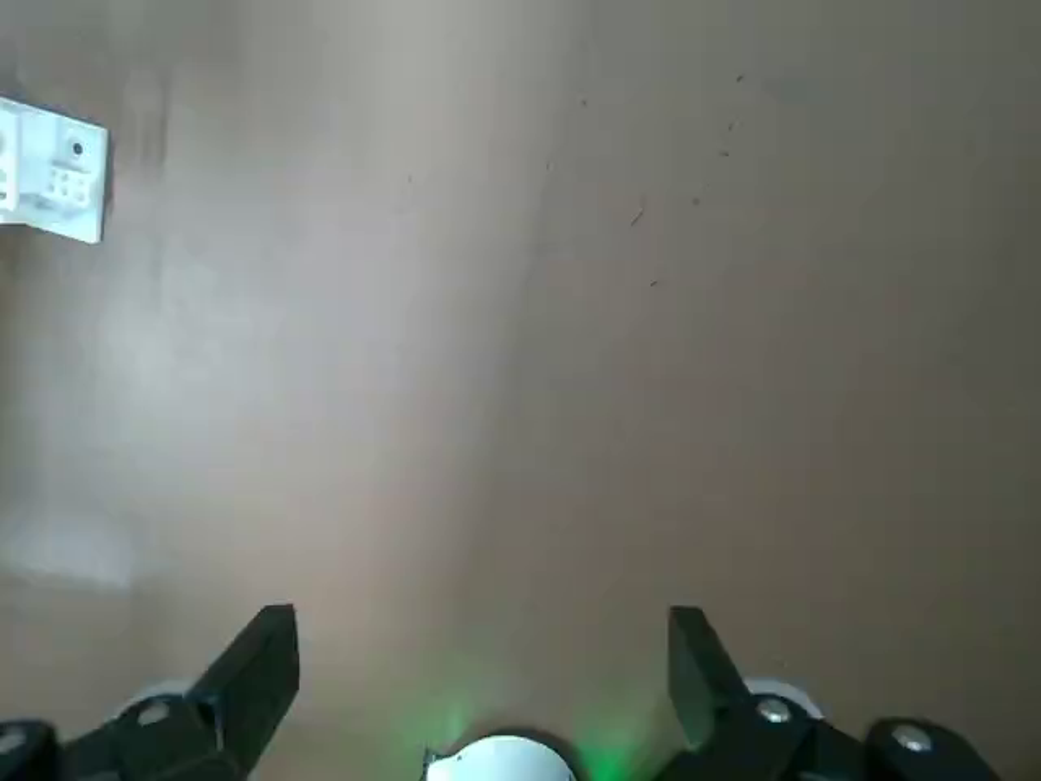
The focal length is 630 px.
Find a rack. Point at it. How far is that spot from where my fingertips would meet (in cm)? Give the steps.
Where the fingertips would meet: pixel (488, 614), depth: about 15.6 cm
Rack: pixel (51, 186), depth: about 53.7 cm
Ahead = object depth - fingertip depth = 53.7 - 15.6 = 38.1 cm
Right of the fingertips: about -39.7 cm
Down from the fingertips: about -23.3 cm
Straight-line distance = sqrt(ahead^2 + right^2 + down^2) = sqrt(38.1^2 + (-39.7)^2 + (-23.3)^2) = 59.8 cm
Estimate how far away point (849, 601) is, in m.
0.618
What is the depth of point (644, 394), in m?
0.569
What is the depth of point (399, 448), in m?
0.599
